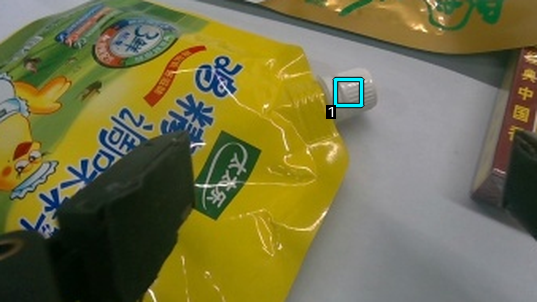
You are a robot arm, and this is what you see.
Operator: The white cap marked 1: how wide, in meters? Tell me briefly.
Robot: The white cap marked 1 is roughly 0.021 m across.
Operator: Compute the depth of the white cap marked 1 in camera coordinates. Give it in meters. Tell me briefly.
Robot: The white cap marked 1 lies at roughly 0.147 m from the camera.
